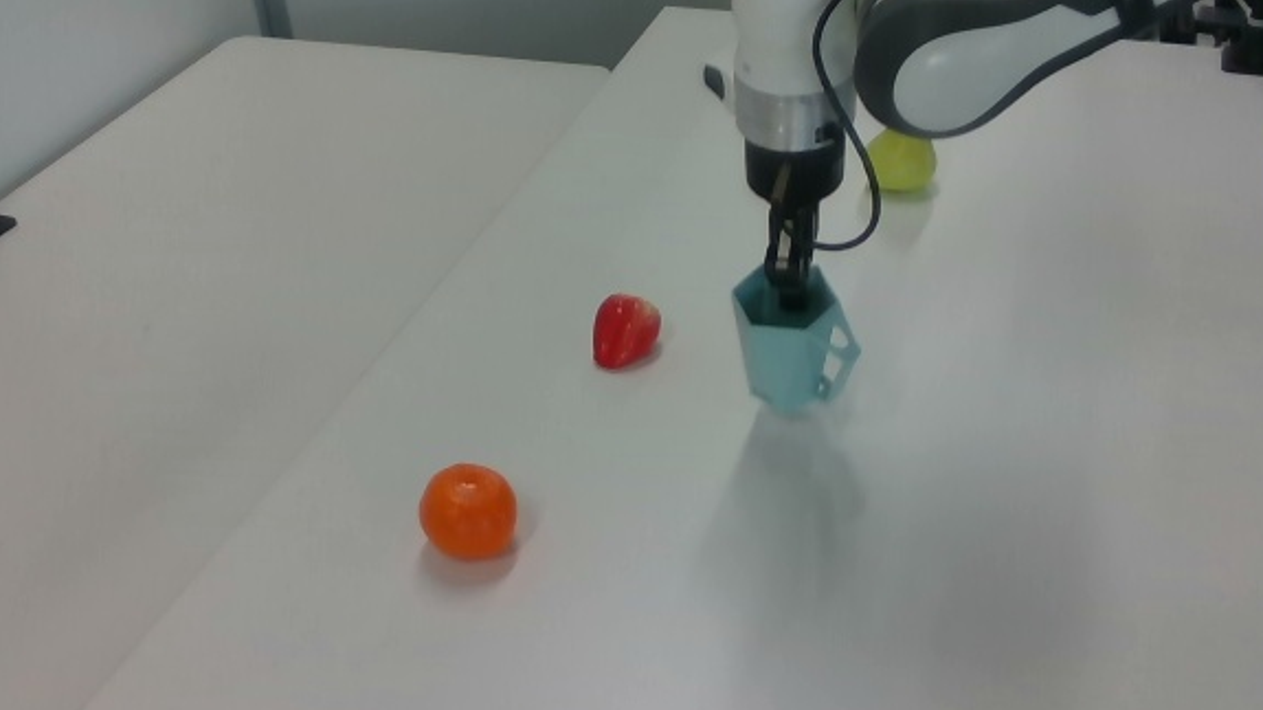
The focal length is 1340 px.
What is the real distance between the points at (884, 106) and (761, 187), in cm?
17.5
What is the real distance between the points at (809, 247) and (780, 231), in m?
0.042
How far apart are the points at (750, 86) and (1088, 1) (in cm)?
23.6
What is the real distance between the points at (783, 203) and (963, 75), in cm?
21.6
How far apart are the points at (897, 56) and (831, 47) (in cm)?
10.3
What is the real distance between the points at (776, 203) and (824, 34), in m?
0.148
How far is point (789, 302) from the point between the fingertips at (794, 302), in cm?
1.7
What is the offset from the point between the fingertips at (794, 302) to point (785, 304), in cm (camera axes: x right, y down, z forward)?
-1.0, 0.3, -1.6
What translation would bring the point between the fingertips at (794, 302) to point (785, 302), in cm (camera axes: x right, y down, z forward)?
-1.0, 0.1, -1.8
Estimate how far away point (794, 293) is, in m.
1.087
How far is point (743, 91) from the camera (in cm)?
94.8
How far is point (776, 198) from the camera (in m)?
0.999
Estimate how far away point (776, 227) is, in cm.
101.2
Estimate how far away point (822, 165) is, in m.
0.978
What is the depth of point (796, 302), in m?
1.093
